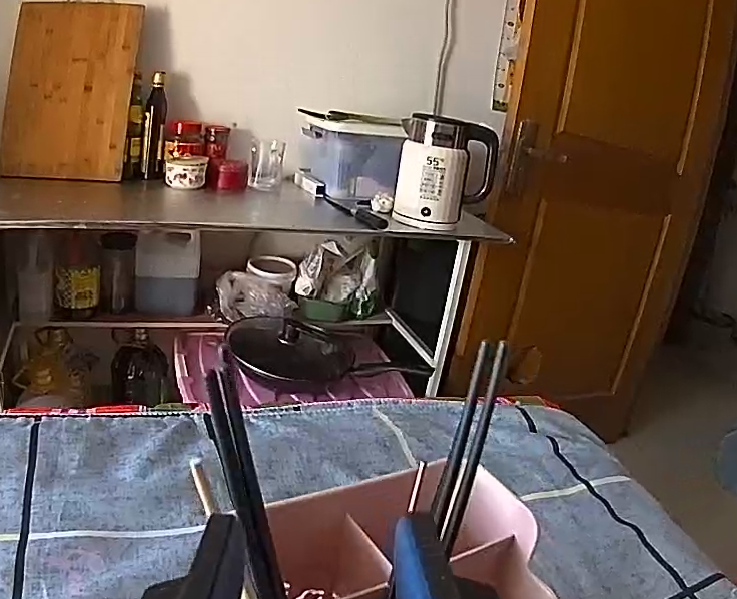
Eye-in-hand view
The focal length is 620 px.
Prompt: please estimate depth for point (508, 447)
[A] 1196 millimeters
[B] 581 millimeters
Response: B

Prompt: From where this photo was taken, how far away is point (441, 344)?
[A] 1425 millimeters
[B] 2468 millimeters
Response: A

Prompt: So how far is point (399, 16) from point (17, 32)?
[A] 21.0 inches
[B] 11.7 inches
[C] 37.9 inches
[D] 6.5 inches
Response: C

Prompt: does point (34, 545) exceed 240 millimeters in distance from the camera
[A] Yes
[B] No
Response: A

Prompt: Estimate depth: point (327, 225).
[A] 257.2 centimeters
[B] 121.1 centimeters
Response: B

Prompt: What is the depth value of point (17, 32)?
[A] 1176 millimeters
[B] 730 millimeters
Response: A

